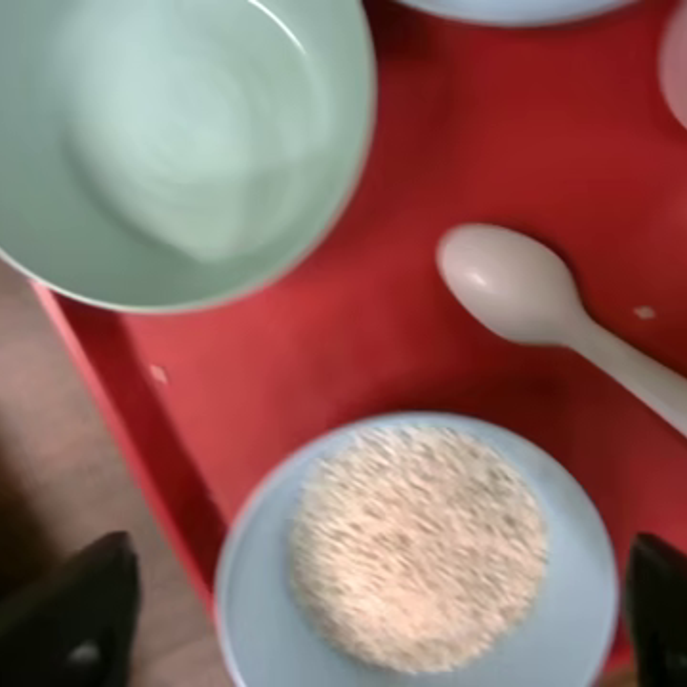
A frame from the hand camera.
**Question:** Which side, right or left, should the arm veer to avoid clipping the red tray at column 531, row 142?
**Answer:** left

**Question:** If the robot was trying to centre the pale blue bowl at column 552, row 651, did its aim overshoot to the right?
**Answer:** no

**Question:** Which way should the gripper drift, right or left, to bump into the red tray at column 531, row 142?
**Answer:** right

